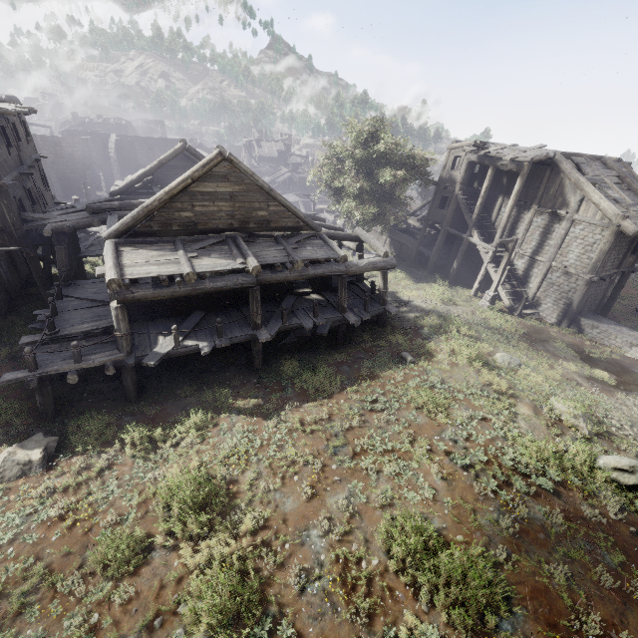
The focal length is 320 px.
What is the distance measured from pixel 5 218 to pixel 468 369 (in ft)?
67.3

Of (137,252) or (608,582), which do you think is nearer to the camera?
(608,582)

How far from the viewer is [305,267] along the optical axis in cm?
1309

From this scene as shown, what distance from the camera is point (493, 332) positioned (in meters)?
17.2

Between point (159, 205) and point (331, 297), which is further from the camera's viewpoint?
point (331, 297)

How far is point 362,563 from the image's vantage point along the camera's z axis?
22.4 ft

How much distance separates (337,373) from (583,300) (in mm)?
16629

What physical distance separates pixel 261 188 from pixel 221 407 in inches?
341

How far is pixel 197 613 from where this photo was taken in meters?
5.66

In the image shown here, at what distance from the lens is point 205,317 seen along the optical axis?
1330 cm

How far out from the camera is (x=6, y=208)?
44.4 feet

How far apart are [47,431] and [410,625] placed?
438 inches

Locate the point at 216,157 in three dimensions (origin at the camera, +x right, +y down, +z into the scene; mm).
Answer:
(-3736, -5923, 11664)

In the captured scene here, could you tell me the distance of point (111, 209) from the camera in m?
14.9

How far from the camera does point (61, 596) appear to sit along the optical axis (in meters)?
6.36

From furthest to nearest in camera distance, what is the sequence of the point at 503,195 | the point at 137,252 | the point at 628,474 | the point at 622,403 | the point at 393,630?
the point at 503,195
the point at 622,403
the point at 137,252
the point at 628,474
the point at 393,630

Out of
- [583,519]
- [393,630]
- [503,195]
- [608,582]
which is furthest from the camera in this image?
[503,195]

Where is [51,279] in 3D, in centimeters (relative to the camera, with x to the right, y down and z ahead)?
(-1370, -202, 1633)

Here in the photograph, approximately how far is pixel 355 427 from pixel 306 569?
4328 mm

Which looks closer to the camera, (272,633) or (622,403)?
(272,633)

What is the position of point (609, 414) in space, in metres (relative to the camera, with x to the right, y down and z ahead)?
(11.21, 3.67, 12.30)

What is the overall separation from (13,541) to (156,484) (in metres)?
2.90

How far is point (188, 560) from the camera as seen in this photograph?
22.0ft
